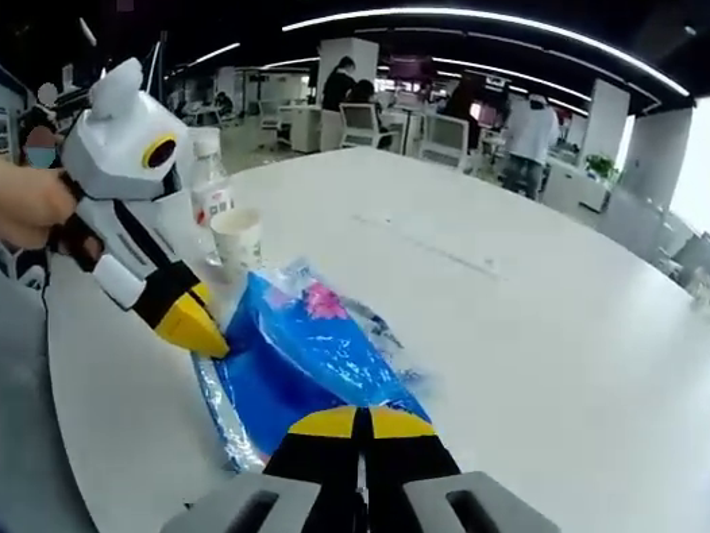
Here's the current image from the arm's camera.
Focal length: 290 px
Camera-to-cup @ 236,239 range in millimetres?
301
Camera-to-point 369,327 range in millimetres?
295
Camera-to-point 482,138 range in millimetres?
2705
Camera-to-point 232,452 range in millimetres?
125
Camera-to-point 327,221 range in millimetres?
506
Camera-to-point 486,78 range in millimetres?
2468
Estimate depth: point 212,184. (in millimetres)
316
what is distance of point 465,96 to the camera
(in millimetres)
2324
